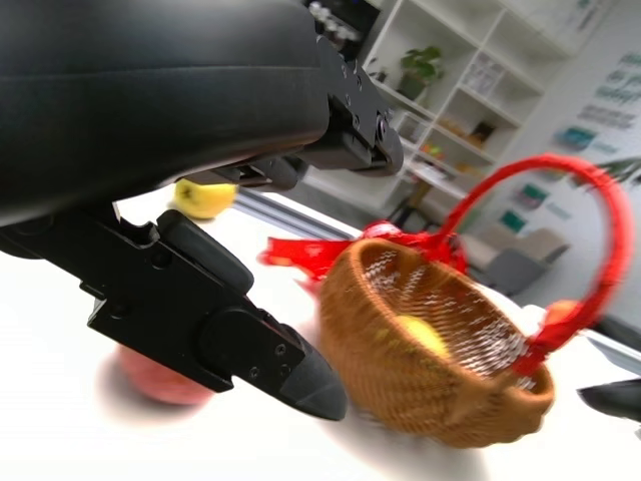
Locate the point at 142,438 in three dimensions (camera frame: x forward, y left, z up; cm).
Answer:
(20.7, 9.6, -10.4)

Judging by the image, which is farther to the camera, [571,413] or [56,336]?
[571,413]

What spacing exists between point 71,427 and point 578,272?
3126mm

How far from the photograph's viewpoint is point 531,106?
11.958ft

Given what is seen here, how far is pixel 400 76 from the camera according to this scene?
3.69 metres

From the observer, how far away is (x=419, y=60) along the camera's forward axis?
11.872ft

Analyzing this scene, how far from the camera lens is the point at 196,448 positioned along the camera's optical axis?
0.22 metres

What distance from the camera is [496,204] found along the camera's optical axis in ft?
12.00

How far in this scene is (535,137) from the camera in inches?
137.49

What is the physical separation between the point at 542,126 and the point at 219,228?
3.78 metres

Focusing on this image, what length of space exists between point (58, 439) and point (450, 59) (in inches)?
161.70

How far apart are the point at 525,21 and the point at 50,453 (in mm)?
3977

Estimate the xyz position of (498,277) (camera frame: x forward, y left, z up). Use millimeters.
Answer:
(2733, -1191, -252)

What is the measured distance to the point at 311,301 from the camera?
1.280ft

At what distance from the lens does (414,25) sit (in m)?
3.49

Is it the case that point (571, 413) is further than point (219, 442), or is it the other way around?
point (571, 413)

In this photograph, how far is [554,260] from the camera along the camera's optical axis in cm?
266.8

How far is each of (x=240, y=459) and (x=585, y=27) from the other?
166.11 inches

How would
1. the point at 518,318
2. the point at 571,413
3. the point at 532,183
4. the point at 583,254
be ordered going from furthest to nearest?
the point at 532,183 > the point at 583,254 > the point at 518,318 > the point at 571,413

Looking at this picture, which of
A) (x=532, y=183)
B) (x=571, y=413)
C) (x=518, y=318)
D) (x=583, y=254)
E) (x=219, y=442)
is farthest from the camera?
(x=532, y=183)

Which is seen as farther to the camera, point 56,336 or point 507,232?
point 507,232

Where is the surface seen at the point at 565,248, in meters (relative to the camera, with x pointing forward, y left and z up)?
(2.659, -1.616, -0.050)
